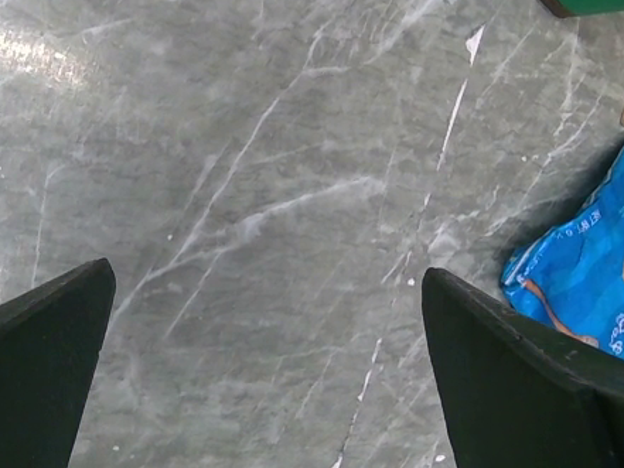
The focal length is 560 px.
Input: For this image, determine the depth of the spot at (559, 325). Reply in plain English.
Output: Depth: 15.4 inches.
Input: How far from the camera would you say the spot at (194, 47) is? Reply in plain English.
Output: About 11.4 inches from the camera.
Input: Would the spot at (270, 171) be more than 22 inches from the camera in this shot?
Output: nope
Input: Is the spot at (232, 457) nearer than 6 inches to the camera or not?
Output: nope
